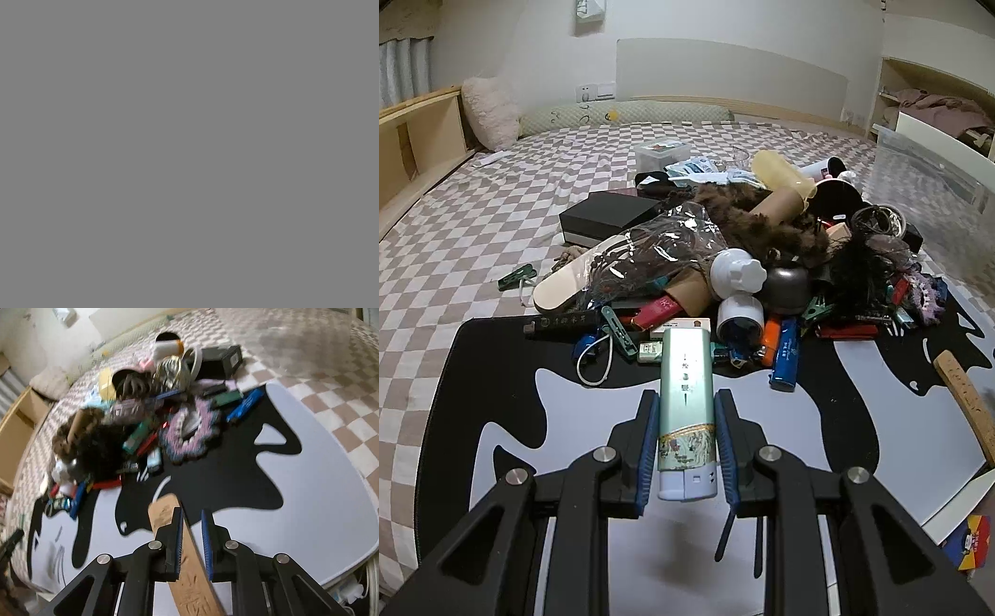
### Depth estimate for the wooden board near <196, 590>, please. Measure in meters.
0.129

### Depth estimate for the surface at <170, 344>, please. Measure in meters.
0.318

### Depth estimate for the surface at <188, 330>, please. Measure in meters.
0.587

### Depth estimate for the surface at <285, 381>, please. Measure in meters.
0.238

